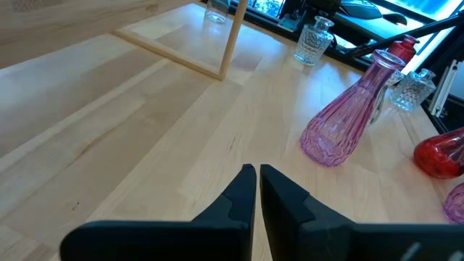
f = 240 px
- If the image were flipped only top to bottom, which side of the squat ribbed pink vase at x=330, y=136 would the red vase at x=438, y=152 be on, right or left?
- Right.
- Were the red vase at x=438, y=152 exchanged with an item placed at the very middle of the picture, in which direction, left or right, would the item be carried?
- Right.
